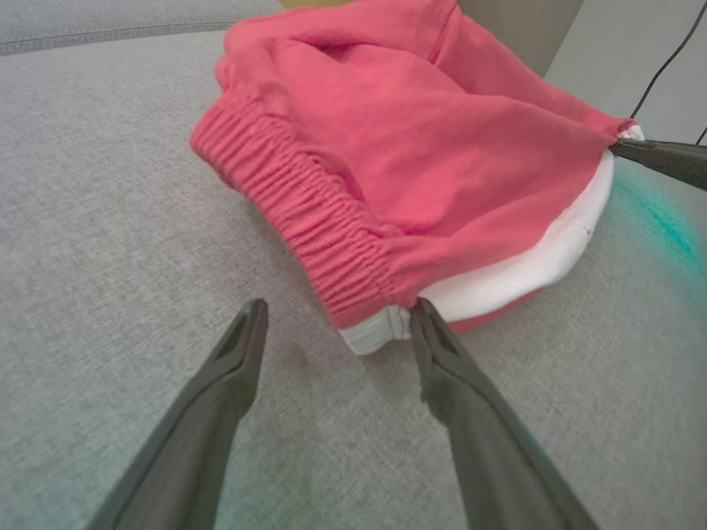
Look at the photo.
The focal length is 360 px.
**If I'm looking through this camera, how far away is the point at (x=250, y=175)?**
Approximately 103 mm.

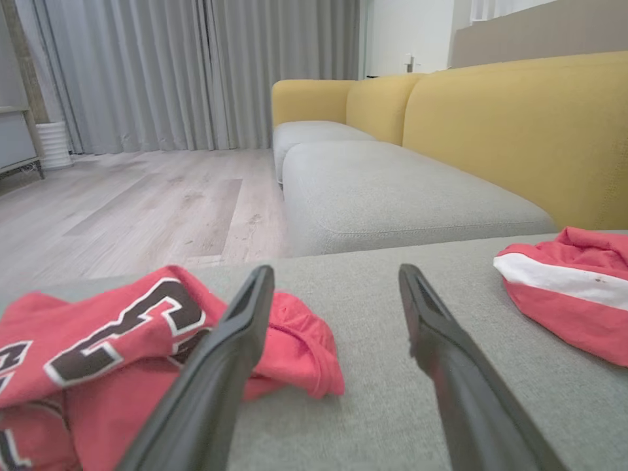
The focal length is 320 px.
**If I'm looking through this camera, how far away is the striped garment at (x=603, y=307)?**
Approximately 227 mm.

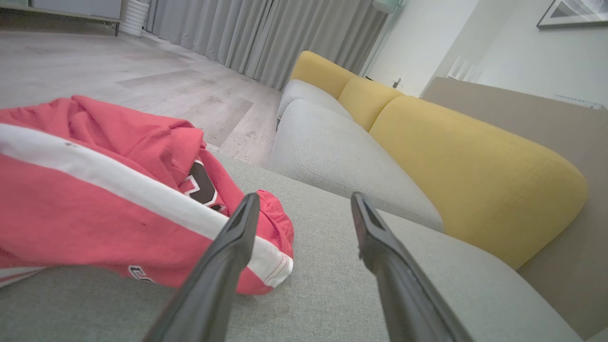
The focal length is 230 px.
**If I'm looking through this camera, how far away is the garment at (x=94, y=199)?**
Approximately 123 mm.

